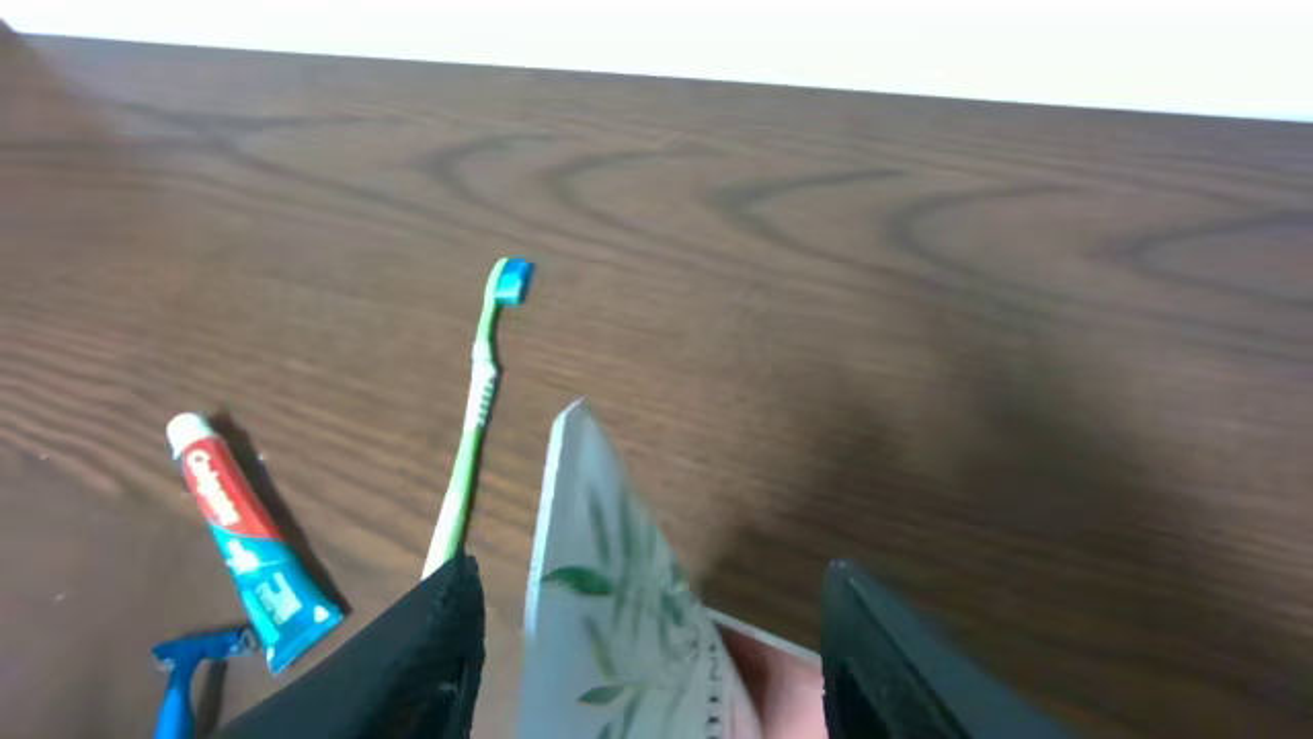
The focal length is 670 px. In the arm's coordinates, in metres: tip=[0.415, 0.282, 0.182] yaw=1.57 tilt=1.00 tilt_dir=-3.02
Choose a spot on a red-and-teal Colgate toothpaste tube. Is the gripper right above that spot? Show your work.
Red-and-teal Colgate toothpaste tube: pixel (294, 614)
Spot straight below the gripper: (659, 623)
Offset right in the image ≈ -0.187 m
Offset up in the image ≈ 0.039 m
Image right, in the arm's axes = (cos(yaw), sin(yaw)) = (cos(1.57), sin(1.57)) = (0.001, 1.000)
Image up, in the arm's axes = (-sin(yaw), cos(yaw)) = (-1.000, 0.001)
Move = offset right · image right + offset up · image up = -0.187 · (0.001, 1.000) + 0.039 · (-1.000, 0.001) = (-0.039, -0.187) m
New position = tip + move = (0.415, 0.282) + (-0.039, -0.187) = (0.376, 0.095) m
Distance to move = √((-0.039)² + (-0.187)²) = 0.191 m
Lined up (within 0.02 m)? 0.191 ≥ 0.02, so no
